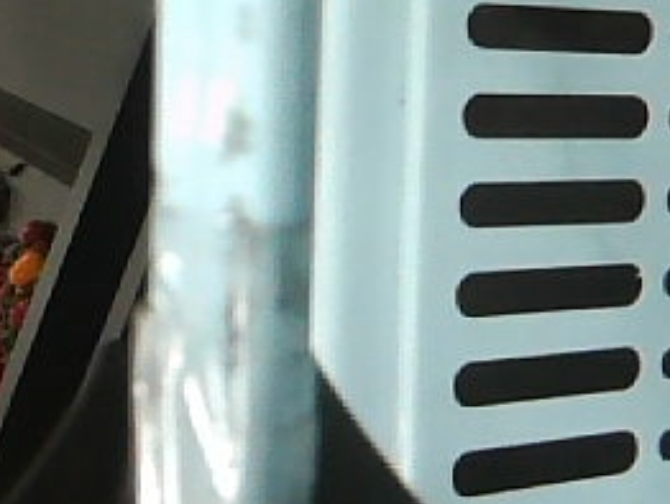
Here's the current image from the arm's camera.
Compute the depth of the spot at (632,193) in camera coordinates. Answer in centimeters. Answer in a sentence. Seen from the camera, the spot at (632,193) lies at a depth of 26.6 centimeters.
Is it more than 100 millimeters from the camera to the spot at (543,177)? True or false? True.
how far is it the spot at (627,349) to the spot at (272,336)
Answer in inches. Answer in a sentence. The direct distance between the spot at (627,349) and the spot at (272,336) works out to 7.8 inches.
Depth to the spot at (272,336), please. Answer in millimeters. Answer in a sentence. The distance between the lens and the spot at (272,336) is 82 millimeters.
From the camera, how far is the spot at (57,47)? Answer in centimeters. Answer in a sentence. The spot at (57,47) appears at a camera distance of 116.6 centimeters.
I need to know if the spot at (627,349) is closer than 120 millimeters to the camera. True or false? False.
